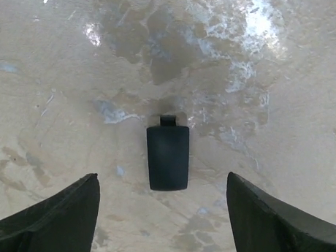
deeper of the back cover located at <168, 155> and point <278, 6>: back cover located at <168, 155>
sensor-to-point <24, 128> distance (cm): 18.7
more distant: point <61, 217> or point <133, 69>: point <133, 69>
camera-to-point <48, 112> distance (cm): 18.2
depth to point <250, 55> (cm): 16.9
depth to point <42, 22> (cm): 15.6
